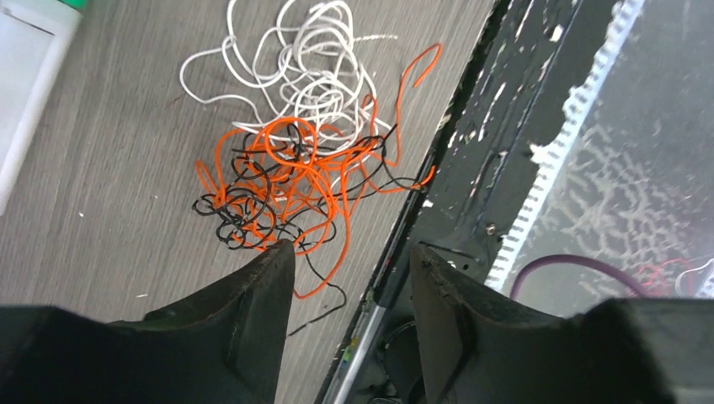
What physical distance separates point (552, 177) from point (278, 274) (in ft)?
1.046

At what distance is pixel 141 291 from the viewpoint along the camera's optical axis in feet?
0.853

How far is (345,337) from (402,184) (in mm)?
150

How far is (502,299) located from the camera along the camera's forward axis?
0.289ft

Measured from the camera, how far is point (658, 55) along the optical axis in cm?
34.1

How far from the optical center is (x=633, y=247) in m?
0.417

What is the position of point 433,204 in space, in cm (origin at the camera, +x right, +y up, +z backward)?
(6.6, 0.0, -31.5)

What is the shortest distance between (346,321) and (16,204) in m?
0.249

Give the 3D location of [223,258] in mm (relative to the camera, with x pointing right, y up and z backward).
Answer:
(-100, -41, -272)

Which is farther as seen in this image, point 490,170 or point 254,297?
point 490,170

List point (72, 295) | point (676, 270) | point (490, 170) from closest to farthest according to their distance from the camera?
point (72, 295) → point (490, 170) → point (676, 270)

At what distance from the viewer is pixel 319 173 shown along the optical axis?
0.889 feet

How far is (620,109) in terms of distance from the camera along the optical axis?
34.7 centimetres

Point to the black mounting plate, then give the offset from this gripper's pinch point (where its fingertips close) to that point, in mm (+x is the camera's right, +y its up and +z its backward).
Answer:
(497, 109), offset (121, 98, -157)

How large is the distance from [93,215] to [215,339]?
226 millimetres

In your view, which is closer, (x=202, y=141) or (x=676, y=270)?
(x=202, y=141)

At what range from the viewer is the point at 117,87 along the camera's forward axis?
0.218 meters

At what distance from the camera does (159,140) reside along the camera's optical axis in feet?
0.768
